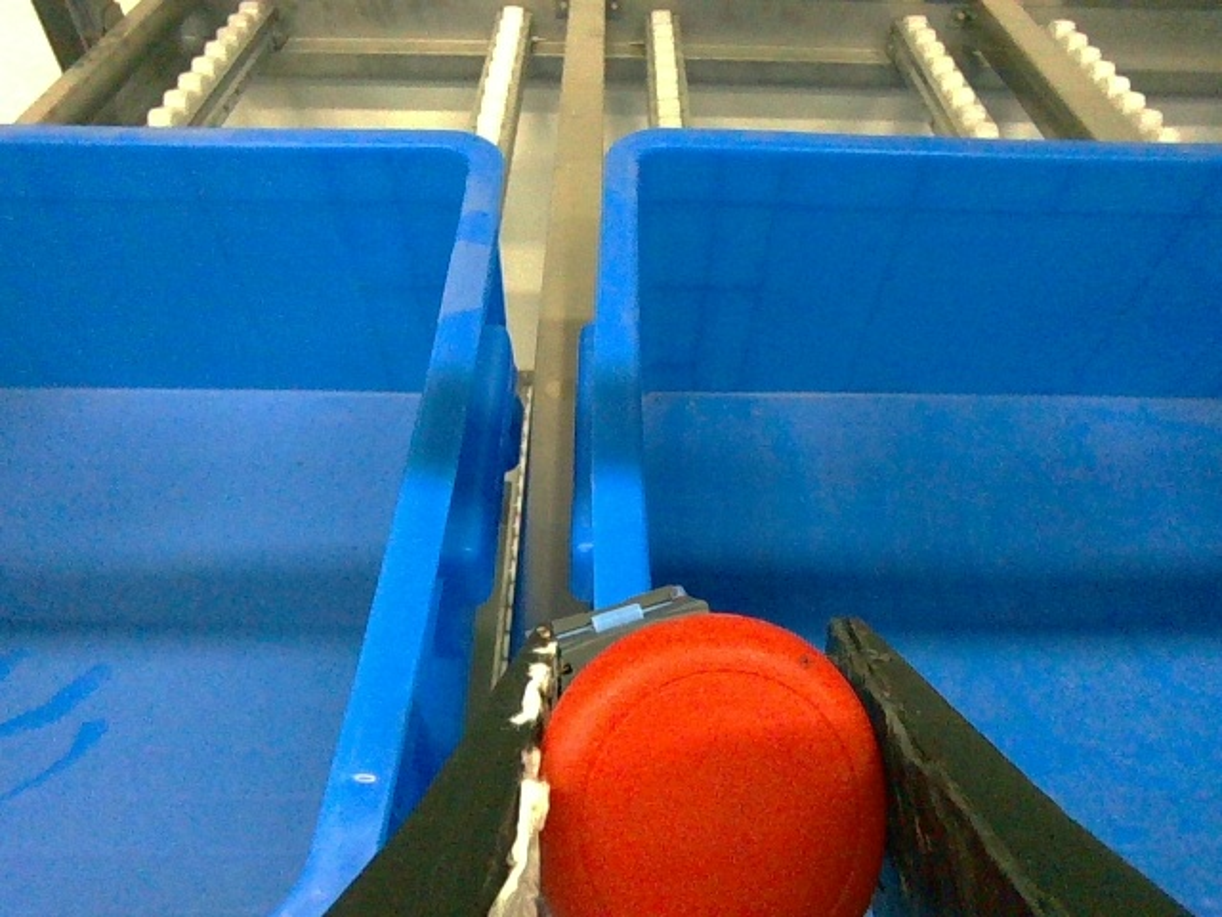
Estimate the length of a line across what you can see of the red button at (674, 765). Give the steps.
True size: about 3.6 cm
Opposite edges: (541, 765), (881, 765)
Size in pixels = 881 - 541 = 340 px
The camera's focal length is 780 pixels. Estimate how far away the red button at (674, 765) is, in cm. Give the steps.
Depth = focal length * true size / size in pixels = 780 * 3.6 / 340 = 8.3 cm
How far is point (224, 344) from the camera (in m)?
0.42
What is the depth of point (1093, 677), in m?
0.37
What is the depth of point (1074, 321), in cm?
42.0
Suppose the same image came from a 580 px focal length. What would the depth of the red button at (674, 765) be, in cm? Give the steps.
Depth = focal length * true size / size in pixels = 580 * 3.6 / 340 = 6.1 cm
